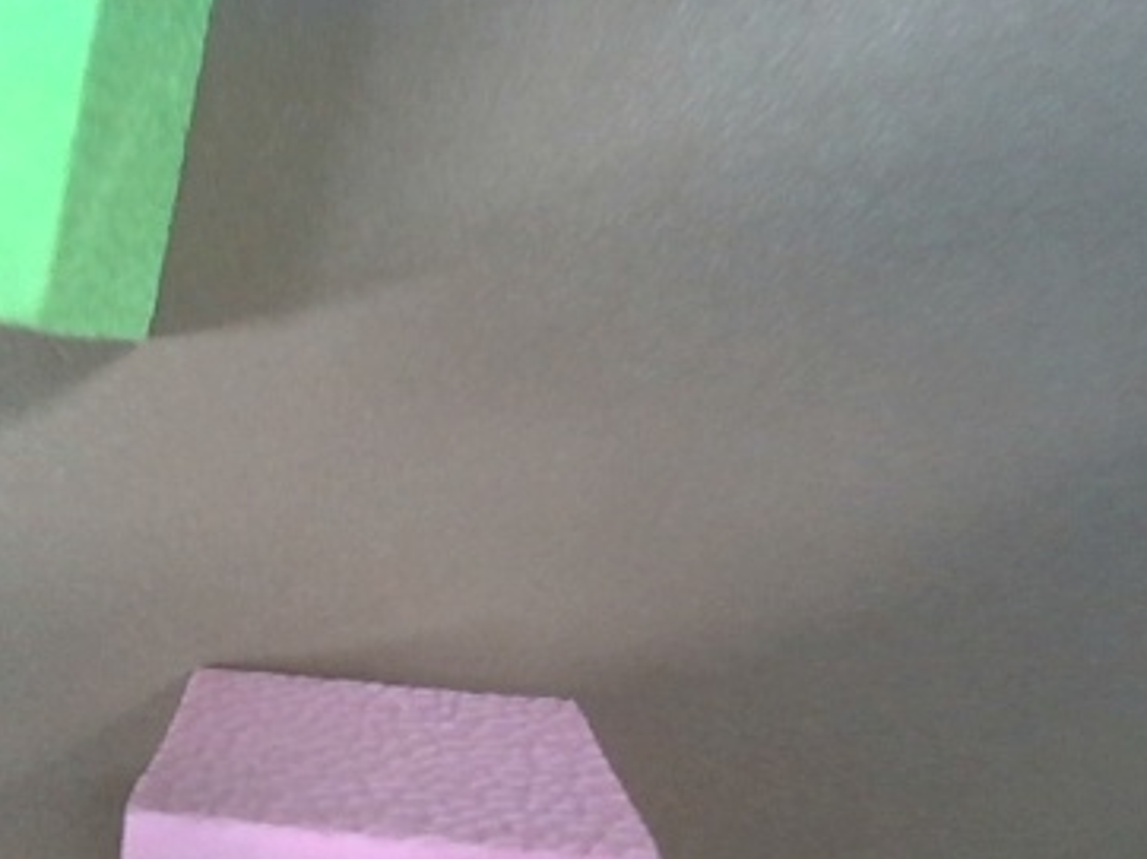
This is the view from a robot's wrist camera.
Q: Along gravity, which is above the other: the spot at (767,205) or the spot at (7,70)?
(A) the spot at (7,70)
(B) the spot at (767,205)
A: (A)
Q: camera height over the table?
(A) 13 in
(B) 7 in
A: (B)
